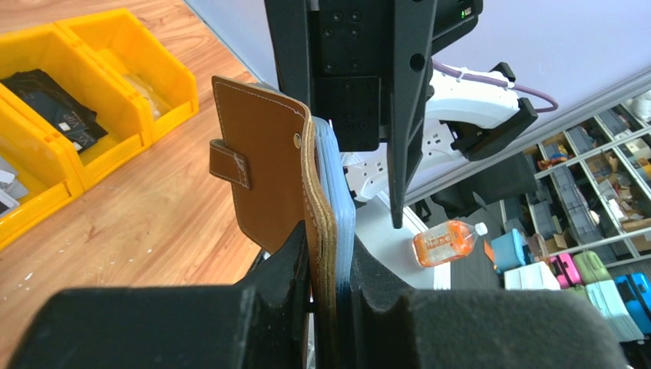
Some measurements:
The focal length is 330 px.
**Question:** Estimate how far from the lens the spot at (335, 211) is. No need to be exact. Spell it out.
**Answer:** Nine centimetres.

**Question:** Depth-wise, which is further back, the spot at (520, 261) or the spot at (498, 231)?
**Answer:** The spot at (498, 231).

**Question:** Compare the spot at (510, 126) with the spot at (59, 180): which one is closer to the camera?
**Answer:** The spot at (59, 180).

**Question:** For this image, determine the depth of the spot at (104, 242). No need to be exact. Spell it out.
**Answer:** Forty-two centimetres.

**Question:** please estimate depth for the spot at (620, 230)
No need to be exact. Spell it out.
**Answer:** Three hundred seventy-two centimetres.

